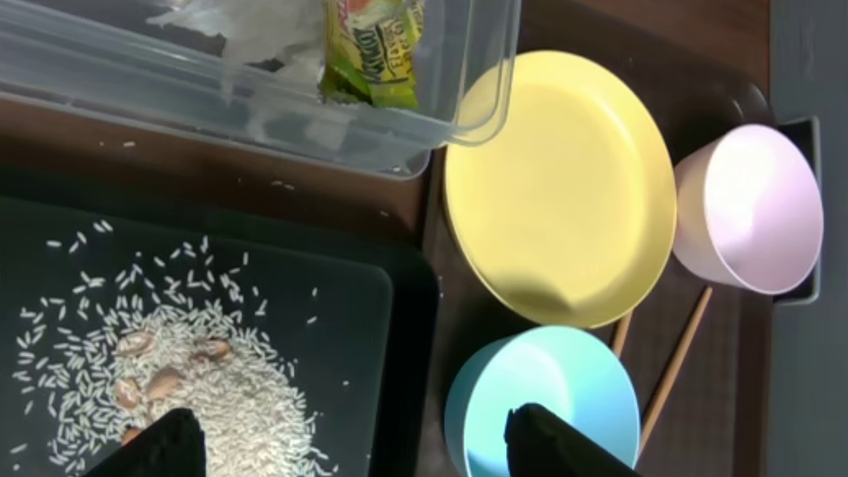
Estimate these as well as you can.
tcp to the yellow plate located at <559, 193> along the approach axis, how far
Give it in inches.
~10.8 in.

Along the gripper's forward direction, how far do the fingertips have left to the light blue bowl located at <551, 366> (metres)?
~0.195 m.

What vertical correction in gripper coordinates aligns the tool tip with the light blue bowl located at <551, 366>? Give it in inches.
5.6 in down.

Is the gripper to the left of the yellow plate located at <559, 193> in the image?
Yes.

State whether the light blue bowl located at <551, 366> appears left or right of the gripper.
Right.

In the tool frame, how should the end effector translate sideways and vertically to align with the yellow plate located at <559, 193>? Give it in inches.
5.7 in right and 2.2 in down.

